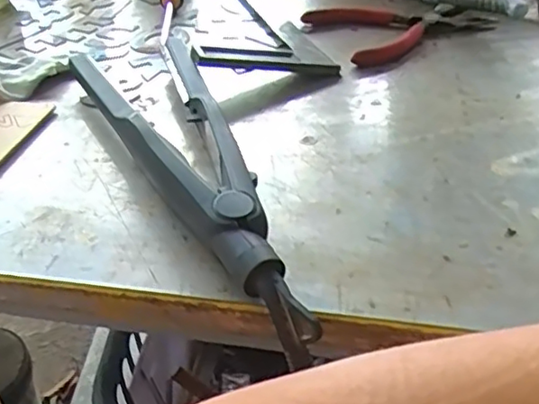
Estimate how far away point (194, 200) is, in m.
0.342
